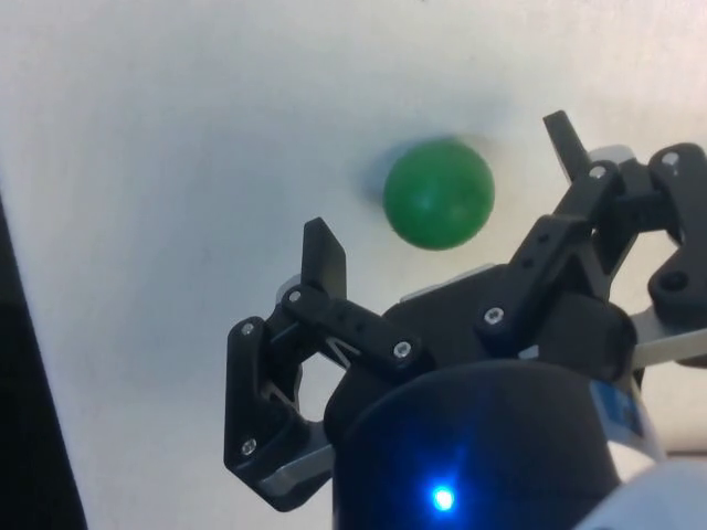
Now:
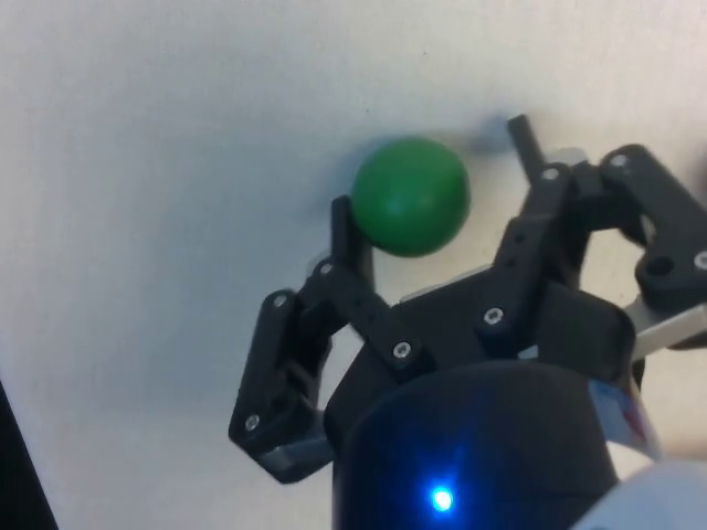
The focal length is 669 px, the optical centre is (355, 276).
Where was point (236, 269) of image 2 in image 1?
[285, 249]
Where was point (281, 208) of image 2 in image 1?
[332, 190]
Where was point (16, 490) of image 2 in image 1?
[51, 464]
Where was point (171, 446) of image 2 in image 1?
[207, 421]
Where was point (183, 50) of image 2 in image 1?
[255, 39]
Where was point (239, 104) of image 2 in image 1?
[301, 91]
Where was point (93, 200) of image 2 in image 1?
[156, 179]
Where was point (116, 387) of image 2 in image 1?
[160, 361]
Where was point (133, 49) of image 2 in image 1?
[207, 36]
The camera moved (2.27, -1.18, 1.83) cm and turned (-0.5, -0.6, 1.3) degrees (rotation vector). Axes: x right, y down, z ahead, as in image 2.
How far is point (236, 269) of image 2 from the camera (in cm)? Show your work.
Match in image 1: (285, 249)
Lens distortion: small
Without the rotation = (285, 249) rotated by (0.5, 0.6, -1.3) degrees = (291, 245)
Shift in x = 291 - 236 = 55 px
Pixels from centre = 291 - 355 = -64 px
Depth = (focal length * move right - pixels from centre * move ahead) / shift = (669 * 2.27 - (-64) * 1.83) / 55 = (1518.63 - (-117.12)) / 55 = 1635.75 / 55 = 29.7 cm
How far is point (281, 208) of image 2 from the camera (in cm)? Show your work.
Match in image 1: (332, 190)
Lens distortion: small
Without the rotation = (332, 190) rotated by (0.5, 0.6, -1.3) degrees = (337, 185)
Shift in x = 337 - 281 = 56 px
Pixels from centre = 337 - 355 = -18 px
Depth = (focal length * move right - pixels from centre * move ahead) / shift = (669 * 2.27 - (-18) * 1.83) / 56 = (1518.63 - (-32.94)) / 56 = 1551.57 / 56 = 27.7 cm
